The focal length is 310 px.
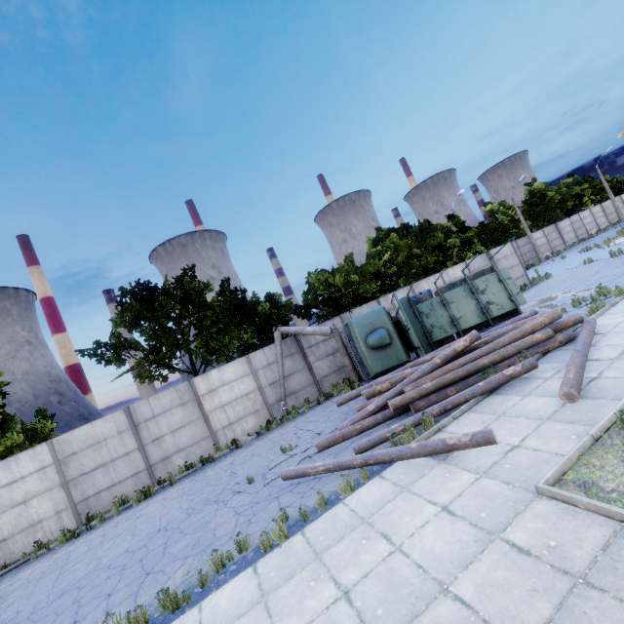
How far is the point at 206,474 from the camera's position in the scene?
489 inches

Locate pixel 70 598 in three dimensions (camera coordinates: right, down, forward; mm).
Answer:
(-5762, 6832, 7449)

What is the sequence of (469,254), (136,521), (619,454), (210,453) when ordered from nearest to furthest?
1. (619,454)
2. (136,521)
3. (210,453)
4. (469,254)

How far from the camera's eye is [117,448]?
1355cm

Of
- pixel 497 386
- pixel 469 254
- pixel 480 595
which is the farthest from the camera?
pixel 469 254

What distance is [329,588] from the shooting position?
4547 mm

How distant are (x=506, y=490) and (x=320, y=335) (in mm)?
13023

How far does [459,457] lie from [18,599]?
12400 millimetres

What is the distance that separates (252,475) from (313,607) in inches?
247

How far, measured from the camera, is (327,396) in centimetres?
1593

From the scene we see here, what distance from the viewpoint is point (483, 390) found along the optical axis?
27.4 feet

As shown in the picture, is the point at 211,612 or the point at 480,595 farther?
the point at 211,612

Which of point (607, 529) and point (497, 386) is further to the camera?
point (497, 386)

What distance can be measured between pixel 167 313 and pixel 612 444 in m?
18.0

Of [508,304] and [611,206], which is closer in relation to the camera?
[508,304]

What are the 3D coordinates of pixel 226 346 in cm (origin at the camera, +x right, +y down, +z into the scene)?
(-490, 199, 1791)

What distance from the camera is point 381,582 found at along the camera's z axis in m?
4.27

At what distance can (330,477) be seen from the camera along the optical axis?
782 centimetres

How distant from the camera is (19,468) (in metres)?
12.4

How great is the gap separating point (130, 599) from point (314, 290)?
54.9ft

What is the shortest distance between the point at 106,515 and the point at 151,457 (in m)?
2.41

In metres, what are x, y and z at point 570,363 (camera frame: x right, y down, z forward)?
(6.23, 1.23, 7.51)

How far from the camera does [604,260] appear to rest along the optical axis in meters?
21.1
